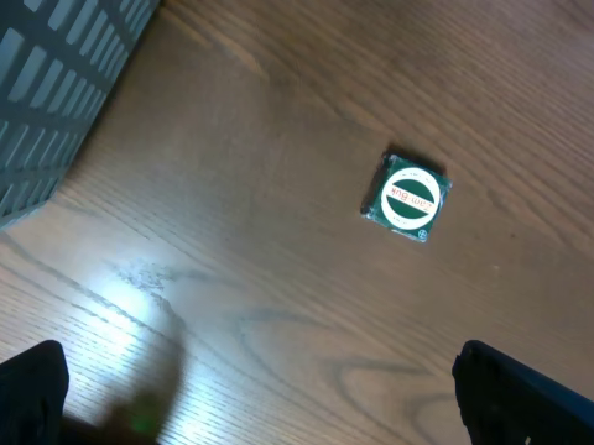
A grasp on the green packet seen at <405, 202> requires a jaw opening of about 6.4 centimeters.
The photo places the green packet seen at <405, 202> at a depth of 36.2 centimeters.
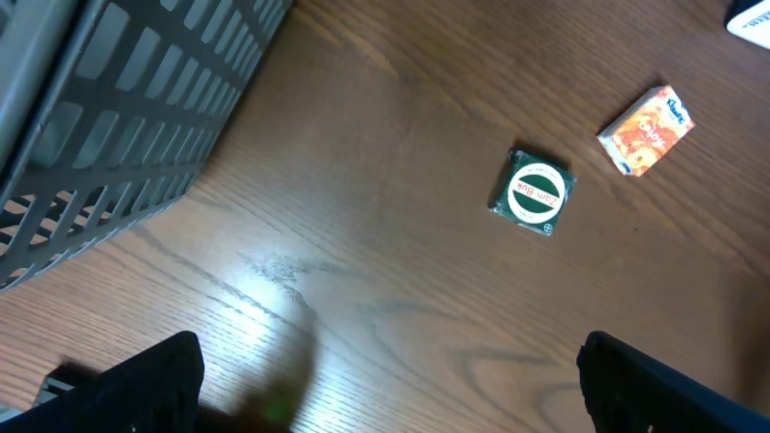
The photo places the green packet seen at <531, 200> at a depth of 36.3 centimeters.
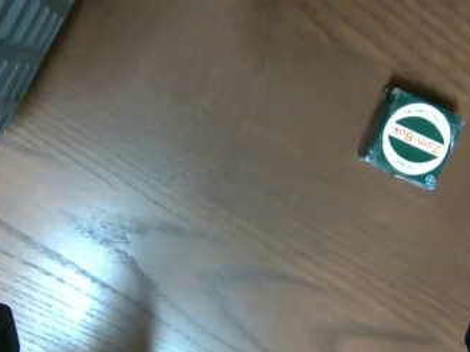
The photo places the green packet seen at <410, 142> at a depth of 36.2 centimeters.
